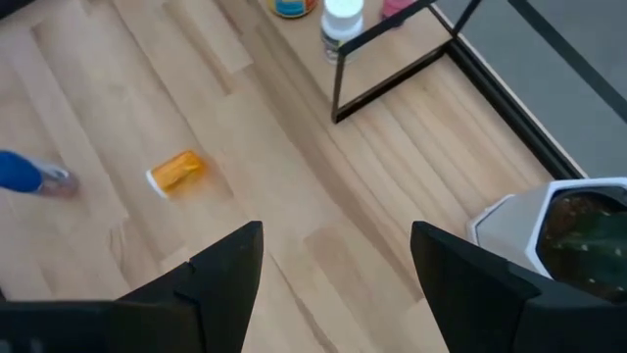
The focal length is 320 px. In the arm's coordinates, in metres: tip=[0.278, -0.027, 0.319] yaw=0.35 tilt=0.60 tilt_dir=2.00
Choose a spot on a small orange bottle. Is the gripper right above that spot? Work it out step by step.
Small orange bottle: at (179, 172)
Spot straight below the gripper: (332, 249)
Gap right in the image ≈ -0.204 m
Gap up in the image ≈ 0.101 m
Image right, in the arm's axes = (cos(yaw), sin(yaw)) = (cos(0.35), sin(0.35)) = (0.939, 0.343)
Image up, in the arm's axes = (-sin(yaw), cos(yaw)) = (-0.343, 0.939)
Move = gap right × image right + gap up × image up = -0.204 × (0.939, 0.343) + 0.101 × (-0.343, 0.939) = (-0.226, 0.025) m
Goal = tip + move = (0.278, -0.027) + (-0.226, 0.025) = (0.052, -0.002) m
Distance to move = √((-0.226)² + 0.025²) = 0.227 m
Lined up (within 0.02 m)? 0.227 ≥ 0.02, so no
